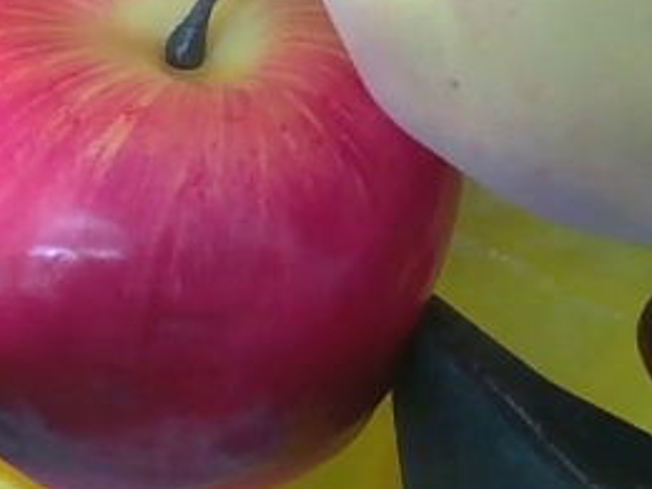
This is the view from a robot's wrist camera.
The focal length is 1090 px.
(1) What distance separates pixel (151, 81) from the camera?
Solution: 11.7 cm
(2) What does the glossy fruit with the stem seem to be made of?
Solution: Possibly plastic or wax, or real fruit
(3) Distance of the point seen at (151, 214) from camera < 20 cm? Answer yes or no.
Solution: yes
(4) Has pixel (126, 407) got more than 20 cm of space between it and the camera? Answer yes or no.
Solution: no
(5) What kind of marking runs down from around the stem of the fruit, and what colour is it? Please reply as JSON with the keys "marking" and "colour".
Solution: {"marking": "streaks", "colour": "yellow"}
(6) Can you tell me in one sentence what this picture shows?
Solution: A close-up of a shiny red apple with a dark stem, next to a pale, smooth, rounded object and a dark, angular shape, over a yellow surface.
